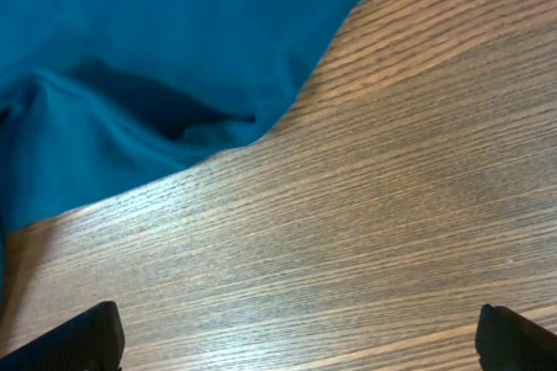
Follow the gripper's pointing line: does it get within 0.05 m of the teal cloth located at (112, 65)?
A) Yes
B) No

B

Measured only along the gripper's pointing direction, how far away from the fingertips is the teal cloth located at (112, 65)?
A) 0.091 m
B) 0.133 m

B

